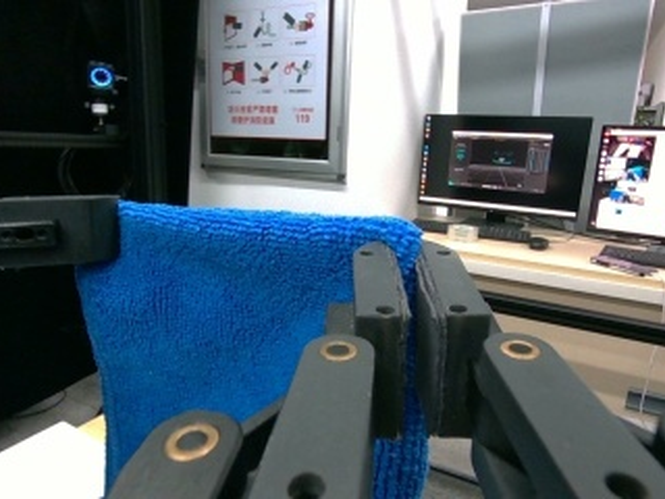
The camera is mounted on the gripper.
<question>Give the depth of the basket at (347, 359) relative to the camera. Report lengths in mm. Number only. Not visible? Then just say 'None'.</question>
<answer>None</answer>
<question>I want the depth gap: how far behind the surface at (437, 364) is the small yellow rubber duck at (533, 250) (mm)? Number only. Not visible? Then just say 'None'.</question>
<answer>None</answer>
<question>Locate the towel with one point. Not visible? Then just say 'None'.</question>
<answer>(233, 321)</answer>
